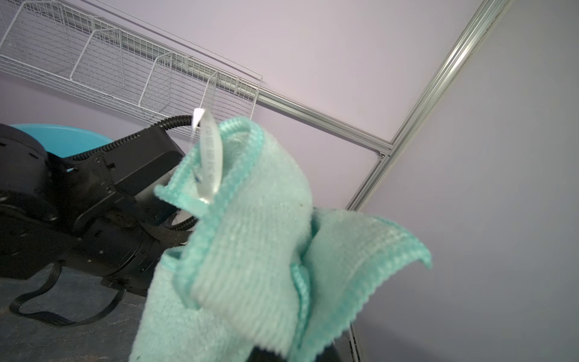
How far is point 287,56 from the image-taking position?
1.805 feet

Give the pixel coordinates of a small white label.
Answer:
[210,157]

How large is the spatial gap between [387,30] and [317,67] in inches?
7.84

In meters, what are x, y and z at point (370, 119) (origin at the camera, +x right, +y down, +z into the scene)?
(0.257, -0.173, 0.650)

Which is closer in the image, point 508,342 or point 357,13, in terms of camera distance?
point 508,342

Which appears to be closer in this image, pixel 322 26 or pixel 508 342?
pixel 508 342

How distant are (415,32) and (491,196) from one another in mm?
424

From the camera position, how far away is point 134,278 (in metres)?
0.170

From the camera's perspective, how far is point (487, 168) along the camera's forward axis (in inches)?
16.59

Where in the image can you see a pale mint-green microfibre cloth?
(251,251)

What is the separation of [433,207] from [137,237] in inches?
23.58

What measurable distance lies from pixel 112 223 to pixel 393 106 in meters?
0.704

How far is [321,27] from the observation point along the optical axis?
1.718 ft

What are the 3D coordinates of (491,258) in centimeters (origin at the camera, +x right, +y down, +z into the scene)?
(37.4, 14.2, 37.6)

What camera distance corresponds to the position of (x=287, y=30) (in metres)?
0.523

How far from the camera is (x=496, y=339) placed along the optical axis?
0.342 metres

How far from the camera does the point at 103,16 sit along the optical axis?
1.585 feet

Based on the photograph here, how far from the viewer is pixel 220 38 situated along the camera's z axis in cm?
52.1

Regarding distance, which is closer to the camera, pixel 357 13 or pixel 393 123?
pixel 357 13
